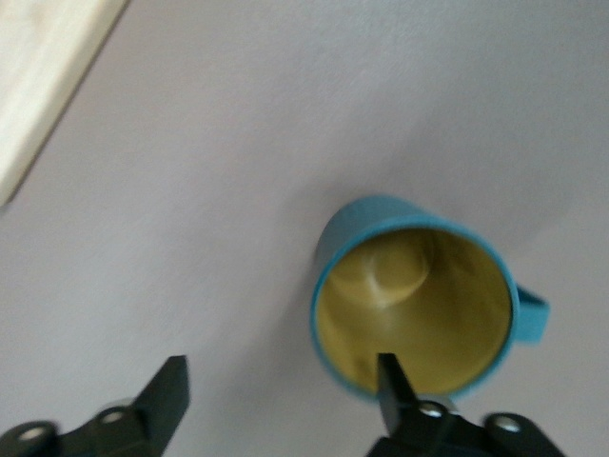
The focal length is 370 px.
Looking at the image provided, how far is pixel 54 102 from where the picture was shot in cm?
21.7

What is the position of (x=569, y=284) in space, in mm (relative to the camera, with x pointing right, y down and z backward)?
(173, 36, -240)

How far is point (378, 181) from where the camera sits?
0.232 metres

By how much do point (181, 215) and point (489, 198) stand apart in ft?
0.651

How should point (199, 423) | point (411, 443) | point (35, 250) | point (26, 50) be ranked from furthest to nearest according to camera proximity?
1. point (199, 423)
2. point (35, 250)
3. point (26, 50)
4. point (411, 443)

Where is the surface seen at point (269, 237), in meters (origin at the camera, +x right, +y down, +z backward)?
(-0.024, 0.005, -0.243)

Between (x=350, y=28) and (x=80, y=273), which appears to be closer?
(x=350, y=28)

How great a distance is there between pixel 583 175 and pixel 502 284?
0.362 feet

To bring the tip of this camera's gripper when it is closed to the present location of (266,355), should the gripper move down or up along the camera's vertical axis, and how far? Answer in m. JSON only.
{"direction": "down", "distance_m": 0.030}

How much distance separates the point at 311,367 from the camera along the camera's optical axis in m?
0.264

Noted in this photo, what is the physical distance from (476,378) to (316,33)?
202mm

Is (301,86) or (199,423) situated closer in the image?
(301,86)

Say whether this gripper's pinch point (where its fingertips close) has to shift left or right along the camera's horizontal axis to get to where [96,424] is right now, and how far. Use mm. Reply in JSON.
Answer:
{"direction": "left", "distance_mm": 49}

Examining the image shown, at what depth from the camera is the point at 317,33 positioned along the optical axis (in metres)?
0.214

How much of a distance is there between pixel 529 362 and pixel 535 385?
19 mm

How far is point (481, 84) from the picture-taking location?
0.216 metres

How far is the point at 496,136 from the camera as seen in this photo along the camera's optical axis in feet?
0.728

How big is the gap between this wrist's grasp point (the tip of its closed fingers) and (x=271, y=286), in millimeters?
91

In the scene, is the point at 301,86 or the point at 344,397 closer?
the point at 301,86

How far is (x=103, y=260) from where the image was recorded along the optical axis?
0.253m

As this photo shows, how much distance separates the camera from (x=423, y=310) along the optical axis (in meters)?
0.222

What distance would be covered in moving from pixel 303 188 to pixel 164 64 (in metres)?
0.113

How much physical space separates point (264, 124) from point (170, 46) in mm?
72

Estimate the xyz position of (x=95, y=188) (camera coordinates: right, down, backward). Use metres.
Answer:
(-0.139, -0.028, -0.242)

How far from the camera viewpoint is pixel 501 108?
0.716 feet

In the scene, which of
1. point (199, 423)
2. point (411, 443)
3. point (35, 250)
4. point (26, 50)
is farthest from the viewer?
point (199, 423)

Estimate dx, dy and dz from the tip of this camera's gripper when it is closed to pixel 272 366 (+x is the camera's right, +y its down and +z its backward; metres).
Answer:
(-0.014, 0.038, -0.101)
